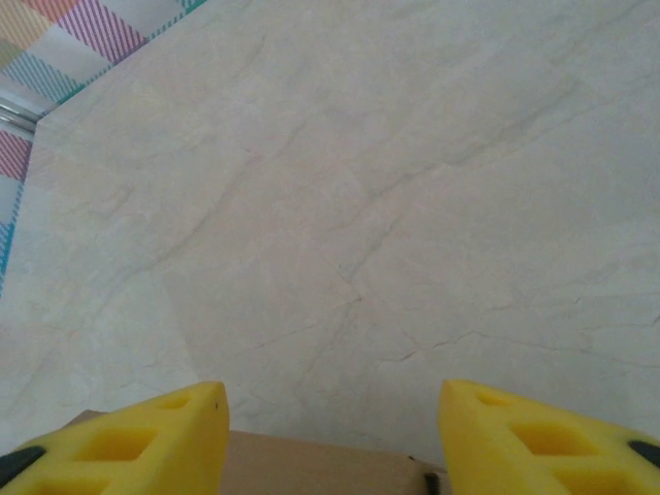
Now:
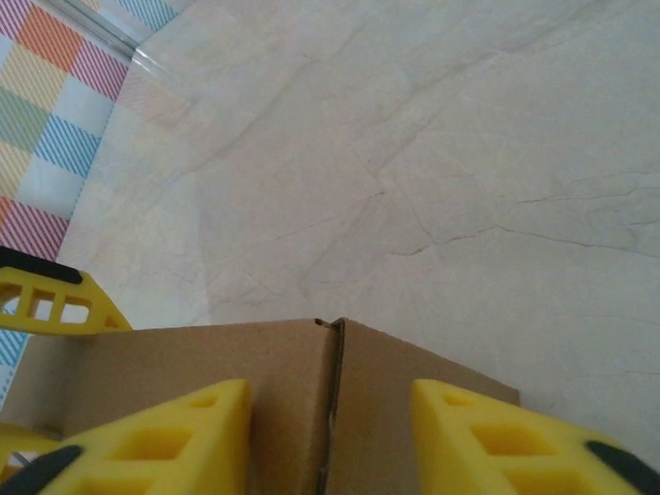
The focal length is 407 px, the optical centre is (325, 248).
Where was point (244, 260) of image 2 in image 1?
[228, 369]
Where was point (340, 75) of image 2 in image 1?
[291, 175]
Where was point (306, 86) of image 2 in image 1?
[256, 183]
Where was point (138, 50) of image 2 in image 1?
[41, 123]
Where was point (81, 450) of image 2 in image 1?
on the gripper
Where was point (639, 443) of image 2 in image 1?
out of view
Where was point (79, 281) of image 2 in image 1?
moved
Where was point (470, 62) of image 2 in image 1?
[418, 171]
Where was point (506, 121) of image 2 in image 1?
[462, 231]
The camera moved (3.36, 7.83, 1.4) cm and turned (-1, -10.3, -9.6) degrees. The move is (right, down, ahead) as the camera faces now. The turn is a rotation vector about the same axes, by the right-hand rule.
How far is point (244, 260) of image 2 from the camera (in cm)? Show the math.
In image 1: (228, 369)
Lens distortion: small
With the camera's turn undone = (228, 369) rotated by (1, 10.3, 9.6) degrees = (285, 347)
Parallax in y = 347 - 260 = 87 px
Pixels from centre = 347 - 248 = 99 px
Depth = (focal length · move down - pixels from centre · move ahead) / parallax = (407 · 7.83 - 99 · 1.4) / 87 = (3186.81 - 138.6) / 87 = 3048.21 / 87 = 35.0 cm
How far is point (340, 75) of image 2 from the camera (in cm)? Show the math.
In image 1: (291, 175)
Lens distortion: small
With the camera's turn undone = (291, 175) rotated by (1, 10.3, 9.6) degrees = (377, 169)
Parallax in y = 169 - 75 = 94 px
Pixels from centre = 169 - 248 = -79 px
Depth = (focal length · move down - pixels from centre · move ahead) / parallax = (407 · 7.83 - (-79) · 1.4) / 94 = (3186.81 - (-110.6)) / 94 = 3297.41 / 94 = 35.1 cm
